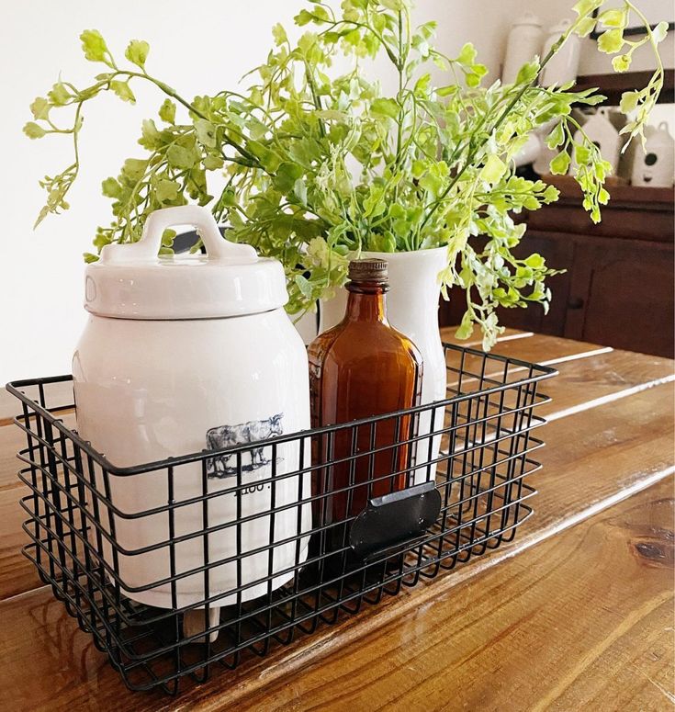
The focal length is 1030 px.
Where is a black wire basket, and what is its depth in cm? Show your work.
Pixel: (286, 536)
Endpoints: (40, 572), (536, 462)
Size in the image = √((536 - 40)² + (572 - 462)²) = 508 px
Physical size ≈ 28.7 cm
Depth = focal length · physical size / size in the image = 1030 · 28.7 / 508 = 58.2 cm
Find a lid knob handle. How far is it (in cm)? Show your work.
Pixel: (168, 221)
Endpoints: (104, 247), (253, 247)
Size in the image = 253 - 104 = 149 px
Physical size ≈ 8.0 cm
Depth = focal length · physical size / size in the image = 1030 · 8.0 / 149 = 55.3 cm
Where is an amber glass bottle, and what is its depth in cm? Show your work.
Pixel: (355, 394)
Endpoints: (344, 546), (375, 259)
Size in the image = √((375 - 344)² + (546 - 259)²) = 289 px
Physical size ≈ 17.0 cm
Depth = focal length · physical size / size in the image = 1030 · 17.0 / 289 = 60.6 cm
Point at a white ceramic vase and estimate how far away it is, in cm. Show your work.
Pixel: (415, 326)
Endpoints: (399, 253), (433, 477)
Size in the image = √((433 - 399)² + (477 - 253)²) = 227 px
Physical size ≈ 14.3 cm
Depth = focal length · physical size / size in the image = 1030 · 14.3 / 227 = 64.9 cm
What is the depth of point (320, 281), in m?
0.598
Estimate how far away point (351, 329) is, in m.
0.601
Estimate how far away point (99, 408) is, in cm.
52.4
